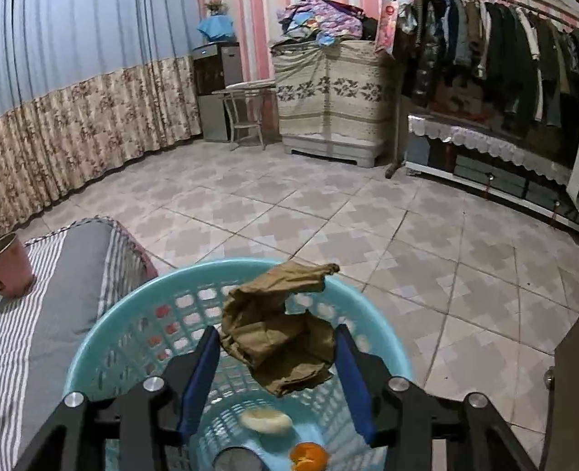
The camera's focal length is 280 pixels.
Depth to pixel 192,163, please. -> 213cm
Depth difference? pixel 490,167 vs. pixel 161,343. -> 112cm
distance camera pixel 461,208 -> 134cm
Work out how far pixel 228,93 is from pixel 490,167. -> 217cm
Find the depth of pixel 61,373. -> 16cm
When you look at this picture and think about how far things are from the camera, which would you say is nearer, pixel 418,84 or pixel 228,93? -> pixel 418,84
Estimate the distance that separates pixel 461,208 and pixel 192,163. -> 195cm
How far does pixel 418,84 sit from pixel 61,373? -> 172cm
